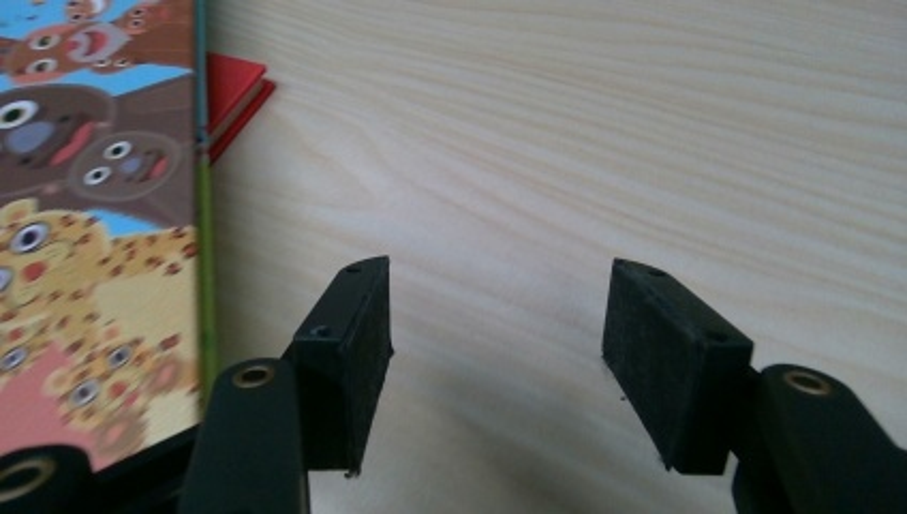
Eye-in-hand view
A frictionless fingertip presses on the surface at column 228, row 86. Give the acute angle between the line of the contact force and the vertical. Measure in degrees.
Approx. 2 degrees

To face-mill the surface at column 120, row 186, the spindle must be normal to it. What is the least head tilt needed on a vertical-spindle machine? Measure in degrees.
Approx. 1 degree

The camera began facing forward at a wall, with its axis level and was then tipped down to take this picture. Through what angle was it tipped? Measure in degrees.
Approx. 60 degrees

